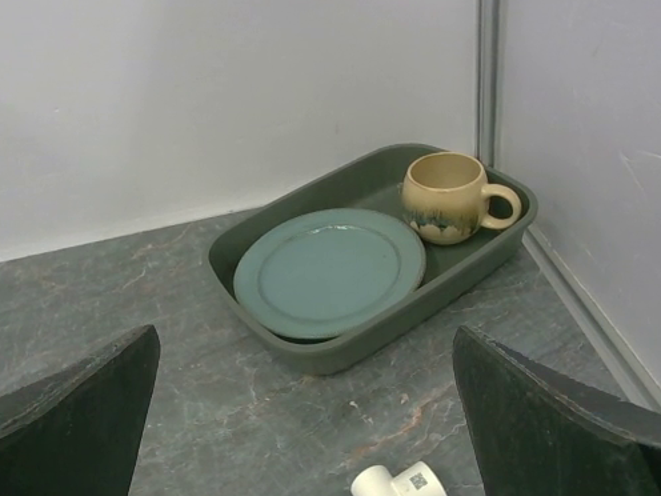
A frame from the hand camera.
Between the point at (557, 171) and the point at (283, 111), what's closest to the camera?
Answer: point at (557, 171)
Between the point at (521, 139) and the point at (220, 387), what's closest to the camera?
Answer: point at (220, 387)
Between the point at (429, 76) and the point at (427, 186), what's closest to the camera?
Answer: point at (427, 186)
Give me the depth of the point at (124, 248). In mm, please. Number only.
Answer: 755
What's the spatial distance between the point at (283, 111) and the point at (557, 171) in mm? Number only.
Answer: 367
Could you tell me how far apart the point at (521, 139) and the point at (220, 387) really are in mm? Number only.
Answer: 491
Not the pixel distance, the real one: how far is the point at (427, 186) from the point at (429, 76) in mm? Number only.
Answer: 195
